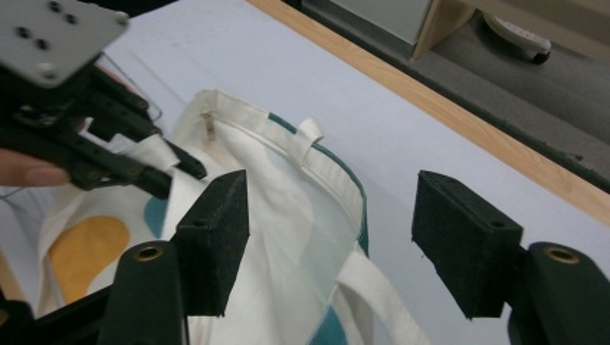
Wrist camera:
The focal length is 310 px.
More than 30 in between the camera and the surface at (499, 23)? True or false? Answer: true
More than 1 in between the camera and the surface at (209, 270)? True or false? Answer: true
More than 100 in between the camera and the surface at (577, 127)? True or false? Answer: false
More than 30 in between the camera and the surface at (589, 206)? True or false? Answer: false
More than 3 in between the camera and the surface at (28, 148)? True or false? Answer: true
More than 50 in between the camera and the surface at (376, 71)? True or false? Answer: false
